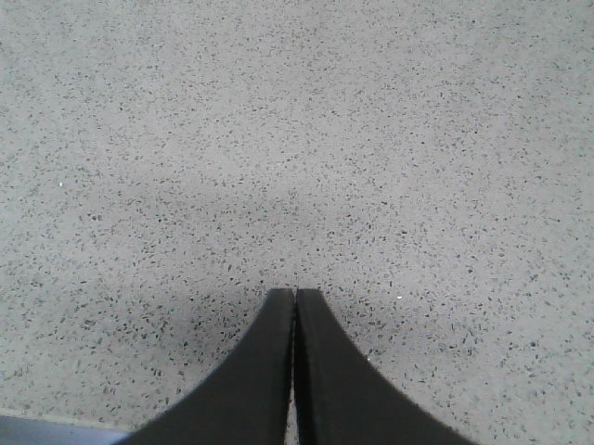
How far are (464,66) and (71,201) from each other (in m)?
0.308

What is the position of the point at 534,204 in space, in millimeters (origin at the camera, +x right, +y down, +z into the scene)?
(158, -5, 304)

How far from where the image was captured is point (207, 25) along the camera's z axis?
387mm

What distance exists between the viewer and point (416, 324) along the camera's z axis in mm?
264

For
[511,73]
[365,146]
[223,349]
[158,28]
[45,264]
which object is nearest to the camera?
[223,349]

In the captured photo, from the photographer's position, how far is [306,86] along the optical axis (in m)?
0.354

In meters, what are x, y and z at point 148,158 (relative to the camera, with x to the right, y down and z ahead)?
(-0.101, -0.037, 0.320)

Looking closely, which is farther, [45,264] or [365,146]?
[365,146]

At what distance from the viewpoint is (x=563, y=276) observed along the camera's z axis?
0.917ft

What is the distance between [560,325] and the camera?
265mm

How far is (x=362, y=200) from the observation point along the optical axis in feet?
0.997

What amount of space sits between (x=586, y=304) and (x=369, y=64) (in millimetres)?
226

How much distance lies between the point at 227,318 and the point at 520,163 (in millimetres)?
224

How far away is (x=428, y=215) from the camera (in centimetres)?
29.9

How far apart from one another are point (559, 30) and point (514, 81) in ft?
0.253

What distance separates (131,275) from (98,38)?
21.7 cm

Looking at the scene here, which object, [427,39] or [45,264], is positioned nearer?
[45,264]

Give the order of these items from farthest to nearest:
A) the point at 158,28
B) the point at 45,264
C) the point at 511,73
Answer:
the point at 158,28
the point at 511,73
the point at 45,264

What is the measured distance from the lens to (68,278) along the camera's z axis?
27.8cm

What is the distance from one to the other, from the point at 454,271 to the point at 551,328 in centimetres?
6.1

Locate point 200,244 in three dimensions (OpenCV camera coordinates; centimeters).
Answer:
(-5.9, 2.1, 28.9)

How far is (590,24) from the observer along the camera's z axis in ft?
1.275
